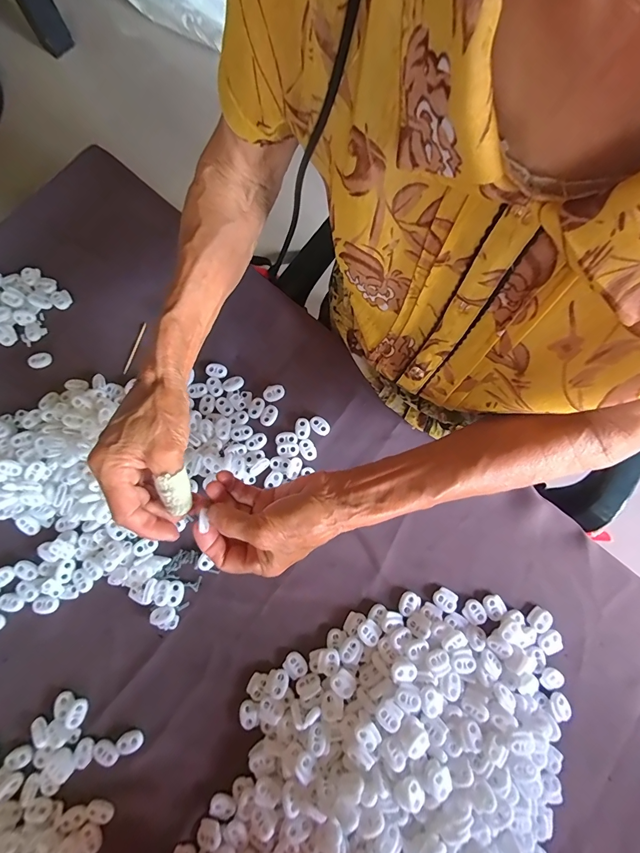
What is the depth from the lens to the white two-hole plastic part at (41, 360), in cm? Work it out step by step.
Edge pixels: (27, 364), (52, 357)
Actual span across the line of sight ≈ 2.8 cm
Span in pixels = sqrt((52 - 27)^2 + (364 - 357)^2) = 26 px
Focal length ≈ 370 px
Depth = focal length * actual span / span in pixels = 370 * 2.8 / 26 = 39.8 cm
